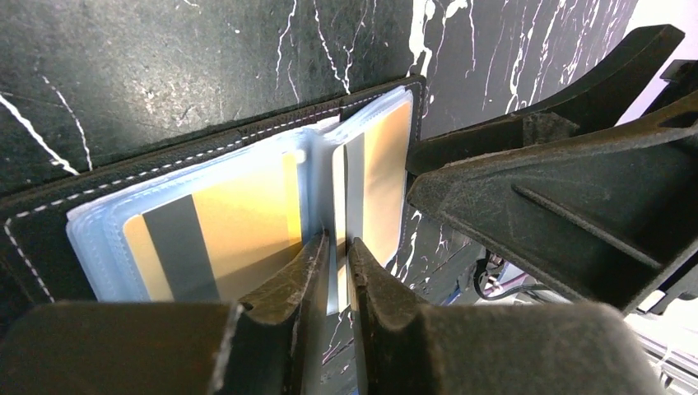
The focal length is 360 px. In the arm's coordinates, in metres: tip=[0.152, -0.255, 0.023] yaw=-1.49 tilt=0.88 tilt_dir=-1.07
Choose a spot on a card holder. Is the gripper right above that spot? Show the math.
Card holder: pixel (39, 262)
Spot straight below the gripper: (319, 232)
Error right in the picture: about -0.087 m
Error up in the picture: about 0.038 m (as if seen from straight overhead; perspective puts the point's pixel below the landing spot)
Picture right, in the arm's axes = (cos(yaw), sin(yaw)) = (cos(-1.49), sin(-1.49)) = (0.081, -0.997)
Picture up, in the arm's axes = (-sin(yaw), cos(yaw)) = (0.997, 0.081)
Move = error right * picture right + error up * picture up = -0.087 * (0.081, -0.997) + 0.038 * (0.997, 0.081) = (0.031, 0.090) m
Goal = tip + move = (0.152, -0.255) + (0.031, 0.090) = (0.183, -0.165) m
Length of the move = sqrt(0.031^2 + 0.090^2) = 0.095 m
Lined up (within 0.02 m)? 0.095 >= 0.02, so no
